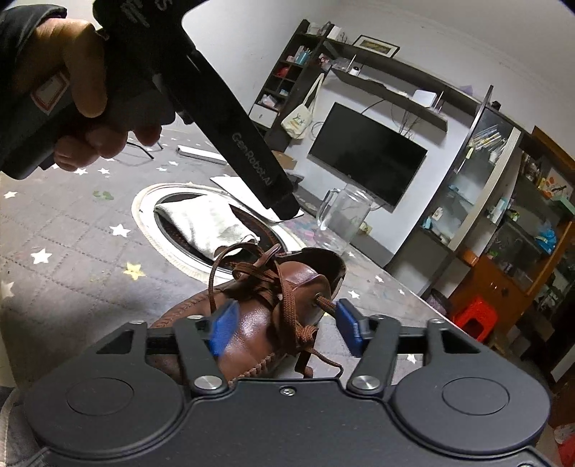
| the crumpled white cloth @ (205, 223) depth value (inches) | 14.7 |
| the spot at pixel (387, 128) depth value (inches) | 87.4 |
| the brown leather shoe @ (252, 323) depth value (inches) | 7.1 |
